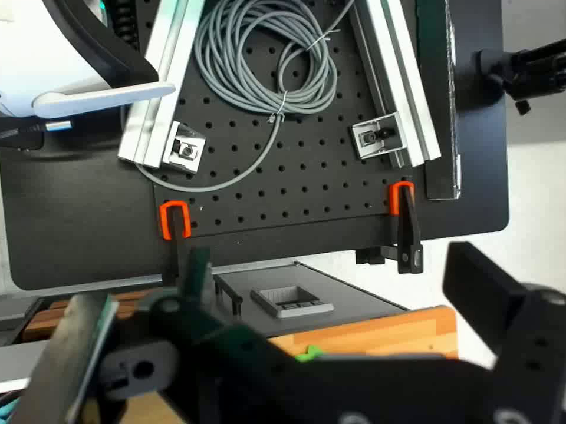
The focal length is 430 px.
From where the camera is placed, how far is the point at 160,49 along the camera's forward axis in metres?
0.414

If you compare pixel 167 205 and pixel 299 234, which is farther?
pixel 299 234

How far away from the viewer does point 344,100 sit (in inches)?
20.18

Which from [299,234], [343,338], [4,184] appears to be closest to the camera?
[4,184]

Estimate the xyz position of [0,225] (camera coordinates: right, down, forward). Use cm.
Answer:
(-68.4, 3.4, 100.7)

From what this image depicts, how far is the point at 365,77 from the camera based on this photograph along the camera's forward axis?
0.523 metres

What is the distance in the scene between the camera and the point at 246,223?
475 mm

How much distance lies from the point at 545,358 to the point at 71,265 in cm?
43.1

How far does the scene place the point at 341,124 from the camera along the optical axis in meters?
0.511

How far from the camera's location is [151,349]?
0.098 m

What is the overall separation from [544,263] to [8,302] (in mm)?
1706

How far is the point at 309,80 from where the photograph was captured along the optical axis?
1.598 feet

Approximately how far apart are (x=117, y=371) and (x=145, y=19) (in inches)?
16.13

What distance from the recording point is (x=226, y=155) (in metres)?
0.464

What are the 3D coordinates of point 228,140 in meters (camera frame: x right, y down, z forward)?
(-0.059, -0.077, 0.464)

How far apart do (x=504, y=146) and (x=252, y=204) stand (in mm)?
365

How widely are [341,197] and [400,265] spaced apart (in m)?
0.108

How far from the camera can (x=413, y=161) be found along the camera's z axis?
512mm

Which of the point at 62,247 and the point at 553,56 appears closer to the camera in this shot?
the point at 62,247

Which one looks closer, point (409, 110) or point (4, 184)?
point (4, 184)

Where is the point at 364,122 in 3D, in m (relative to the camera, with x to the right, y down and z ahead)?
(0.094, -0.105, 0.511)

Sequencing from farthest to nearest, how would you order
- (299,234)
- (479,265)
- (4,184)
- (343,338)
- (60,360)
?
(343,338)
(299,234)
(4,184)
(479,265)
(60,360)

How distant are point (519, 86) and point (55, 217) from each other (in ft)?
1.843
